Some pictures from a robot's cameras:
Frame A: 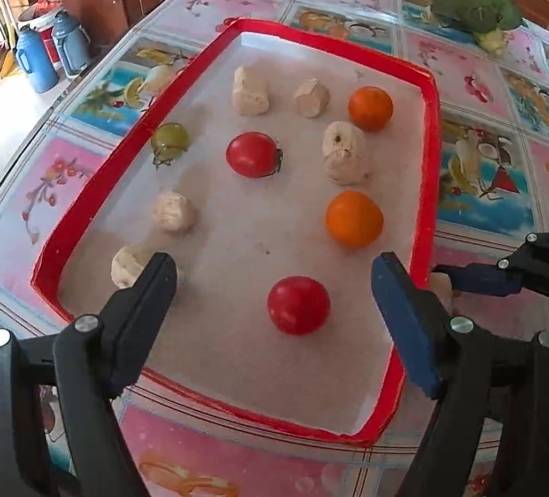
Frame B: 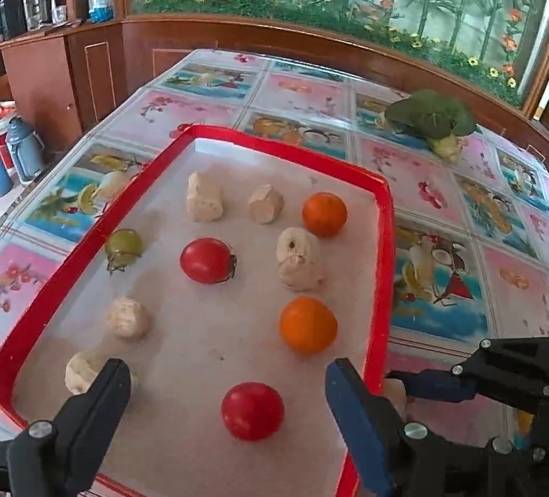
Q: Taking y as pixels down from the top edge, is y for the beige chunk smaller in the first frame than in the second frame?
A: yes
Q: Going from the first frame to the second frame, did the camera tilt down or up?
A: up
